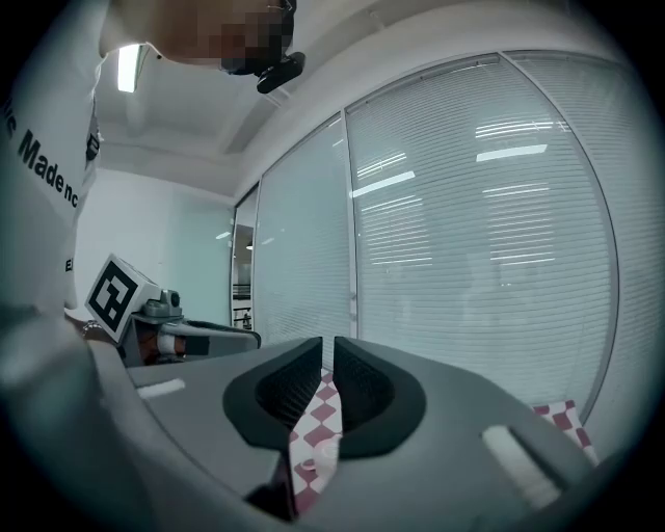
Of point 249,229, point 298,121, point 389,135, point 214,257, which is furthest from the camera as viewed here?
point 249,229

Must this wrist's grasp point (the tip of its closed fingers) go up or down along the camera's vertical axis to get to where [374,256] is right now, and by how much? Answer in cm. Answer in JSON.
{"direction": "up", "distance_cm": 8.7}

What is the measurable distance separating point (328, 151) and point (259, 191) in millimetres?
1056

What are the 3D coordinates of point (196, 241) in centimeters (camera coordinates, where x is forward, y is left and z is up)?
(186.2, 193.3, 32.0)

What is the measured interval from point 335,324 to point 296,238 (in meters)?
0.617

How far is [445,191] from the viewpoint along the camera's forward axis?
50.1 centimetres

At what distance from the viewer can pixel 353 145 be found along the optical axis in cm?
79.6

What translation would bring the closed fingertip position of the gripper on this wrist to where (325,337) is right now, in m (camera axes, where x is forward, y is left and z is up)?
(0.721, 0.022, -0.355)

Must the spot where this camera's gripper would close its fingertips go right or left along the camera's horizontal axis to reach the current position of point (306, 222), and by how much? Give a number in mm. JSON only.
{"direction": "left", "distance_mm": 156}

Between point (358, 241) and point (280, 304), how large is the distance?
0.789m

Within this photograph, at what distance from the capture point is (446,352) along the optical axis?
1.490 feet

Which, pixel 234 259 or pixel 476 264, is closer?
pixel 476 264

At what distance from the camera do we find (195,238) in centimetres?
184.8

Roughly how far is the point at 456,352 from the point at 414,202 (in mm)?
602

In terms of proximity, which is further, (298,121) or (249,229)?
(249,229)

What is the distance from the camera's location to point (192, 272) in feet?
5.910

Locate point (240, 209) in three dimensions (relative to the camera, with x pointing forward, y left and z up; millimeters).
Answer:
(2301, 1479, 891)

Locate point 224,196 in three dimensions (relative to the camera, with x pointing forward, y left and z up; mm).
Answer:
(2167, 1720, 1088)

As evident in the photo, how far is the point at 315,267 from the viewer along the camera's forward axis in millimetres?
916

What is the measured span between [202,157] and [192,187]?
668mm

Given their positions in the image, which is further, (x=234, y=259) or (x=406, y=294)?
(x=234, y=259)

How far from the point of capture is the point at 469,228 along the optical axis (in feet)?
1.462

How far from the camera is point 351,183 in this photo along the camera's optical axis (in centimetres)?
77.9

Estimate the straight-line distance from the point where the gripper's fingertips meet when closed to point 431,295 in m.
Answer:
0.564

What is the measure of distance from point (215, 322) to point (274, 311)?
1.566 meters

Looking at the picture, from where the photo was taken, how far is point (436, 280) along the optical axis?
20.16 inches

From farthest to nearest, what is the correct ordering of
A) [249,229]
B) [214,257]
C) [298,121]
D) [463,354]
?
1. [249,229]
2. [214,257]
3. [298,121]
4. [463,354]
